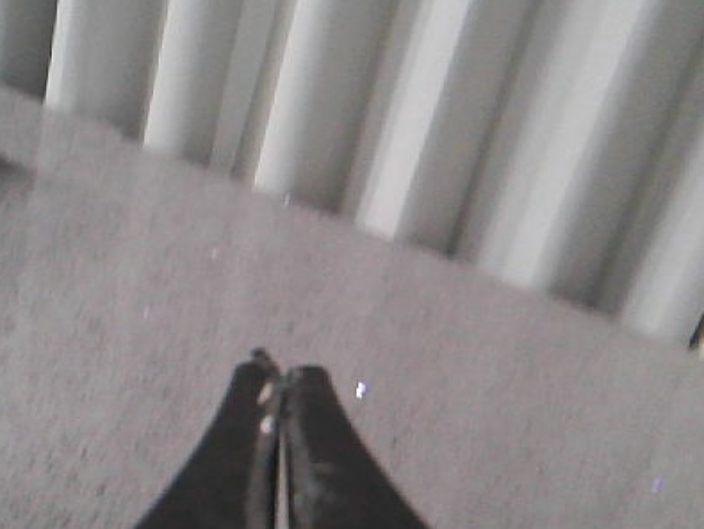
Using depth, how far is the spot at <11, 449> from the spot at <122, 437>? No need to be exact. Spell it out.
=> six centimetres
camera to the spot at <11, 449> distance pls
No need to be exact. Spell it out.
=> forty-five centimetres
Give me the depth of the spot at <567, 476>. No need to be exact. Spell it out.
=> fifty-six centimetres
